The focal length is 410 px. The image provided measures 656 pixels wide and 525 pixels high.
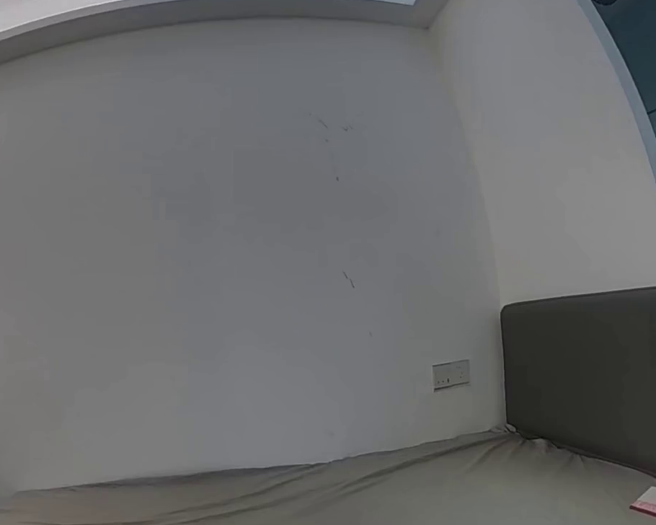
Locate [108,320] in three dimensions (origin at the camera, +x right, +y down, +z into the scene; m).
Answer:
(-0.752, 0.181, 1.264)

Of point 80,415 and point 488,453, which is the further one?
point 488,453

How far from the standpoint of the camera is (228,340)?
1.36m

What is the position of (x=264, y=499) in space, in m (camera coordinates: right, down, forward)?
(-0.156, 0.675, 1.032)

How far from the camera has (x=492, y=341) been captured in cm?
165.4

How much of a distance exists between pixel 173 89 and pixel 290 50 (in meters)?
0.53

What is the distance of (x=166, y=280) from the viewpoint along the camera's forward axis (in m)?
1.35

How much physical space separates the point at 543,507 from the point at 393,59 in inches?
70.64

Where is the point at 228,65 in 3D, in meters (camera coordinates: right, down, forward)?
(-0.355, -0.838, 1.587)

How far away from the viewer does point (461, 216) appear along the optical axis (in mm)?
1720

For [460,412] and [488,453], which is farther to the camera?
[460,412]

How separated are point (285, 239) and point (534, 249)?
95.0 centimetres

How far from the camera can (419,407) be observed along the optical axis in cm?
151.3

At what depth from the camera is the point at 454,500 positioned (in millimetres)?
959

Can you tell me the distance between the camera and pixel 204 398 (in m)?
1.30

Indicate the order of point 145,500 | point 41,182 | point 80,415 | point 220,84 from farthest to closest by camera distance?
point 220,84 > point 41,182 > point 80,415 > point 145,500

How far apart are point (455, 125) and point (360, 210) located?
2.197 ft

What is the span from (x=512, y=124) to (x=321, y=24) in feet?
3.01

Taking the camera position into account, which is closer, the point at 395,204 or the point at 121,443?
the point at 121,443

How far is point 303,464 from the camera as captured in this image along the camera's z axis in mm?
1328

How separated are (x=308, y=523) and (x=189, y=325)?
77.2 cm

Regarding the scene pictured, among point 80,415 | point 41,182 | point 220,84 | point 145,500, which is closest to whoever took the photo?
point 145,500

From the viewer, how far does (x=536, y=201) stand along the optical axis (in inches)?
58.06
